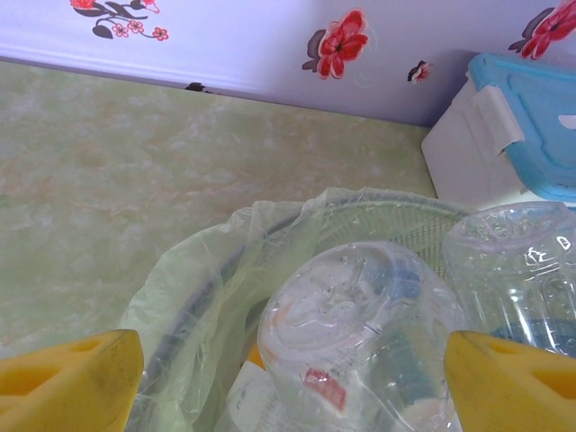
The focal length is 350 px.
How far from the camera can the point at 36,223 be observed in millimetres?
400

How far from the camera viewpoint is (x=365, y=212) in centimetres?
19.0

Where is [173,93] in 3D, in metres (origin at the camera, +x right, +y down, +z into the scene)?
(-0.176, -0.188, 0.540)

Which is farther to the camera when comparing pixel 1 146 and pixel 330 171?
pixel 330 171

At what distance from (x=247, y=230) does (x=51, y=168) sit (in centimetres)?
39.6

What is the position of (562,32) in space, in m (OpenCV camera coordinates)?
(0.431, -0.287, 0.551)

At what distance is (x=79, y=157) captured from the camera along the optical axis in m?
0.45

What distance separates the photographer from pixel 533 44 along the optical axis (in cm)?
56.4

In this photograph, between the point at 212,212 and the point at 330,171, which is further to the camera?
the point at 330,171

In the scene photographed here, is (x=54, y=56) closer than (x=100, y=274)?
No

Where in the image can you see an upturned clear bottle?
[360, 325]

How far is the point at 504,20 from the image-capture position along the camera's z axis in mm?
519

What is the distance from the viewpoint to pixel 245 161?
523mm

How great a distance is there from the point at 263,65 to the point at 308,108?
0.397 feet

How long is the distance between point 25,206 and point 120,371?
41.8cm

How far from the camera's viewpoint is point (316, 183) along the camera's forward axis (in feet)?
1.78

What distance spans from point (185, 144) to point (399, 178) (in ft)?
1.15

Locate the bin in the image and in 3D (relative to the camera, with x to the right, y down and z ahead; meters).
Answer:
(504, 135), at (0.274, -0.102, 0.444)

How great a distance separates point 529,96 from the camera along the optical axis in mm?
493
